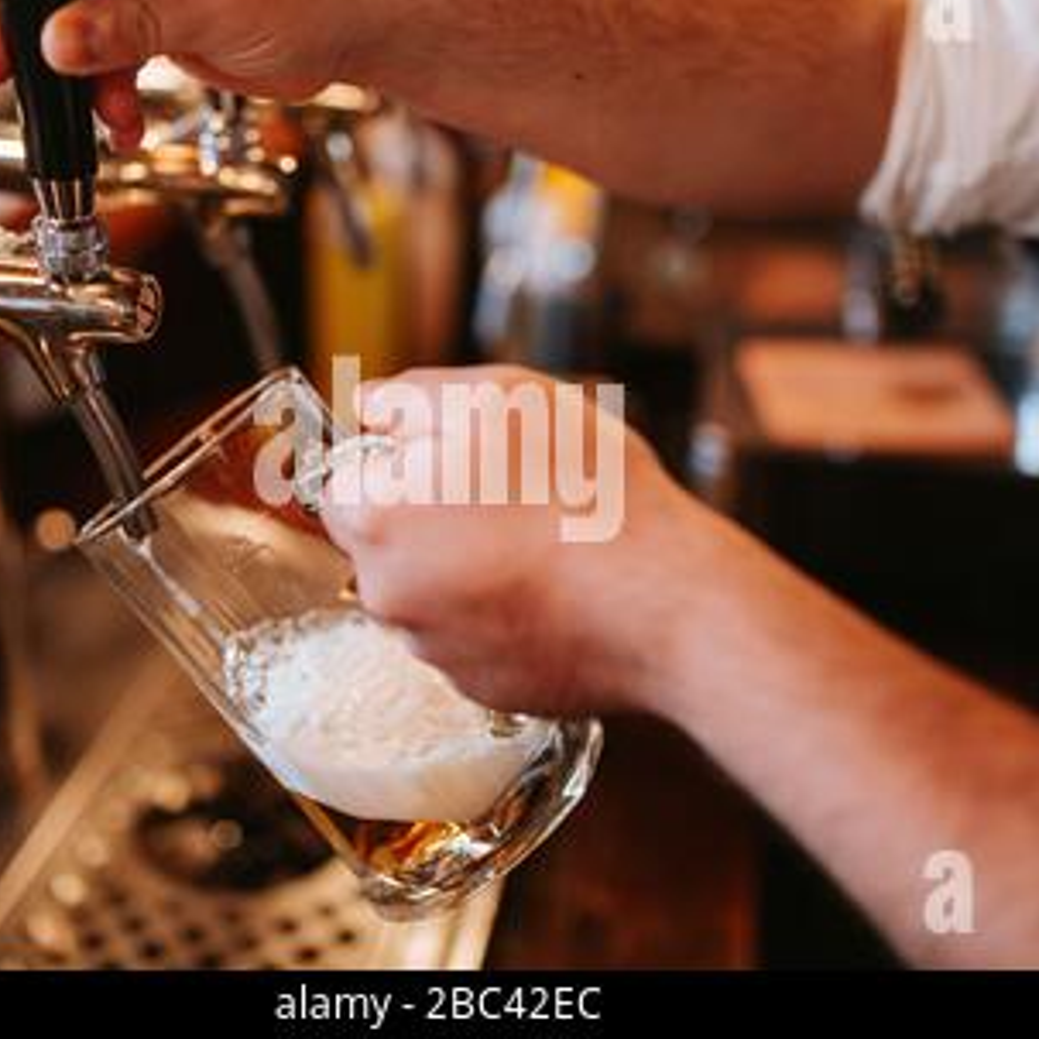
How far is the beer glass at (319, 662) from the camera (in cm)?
69.3
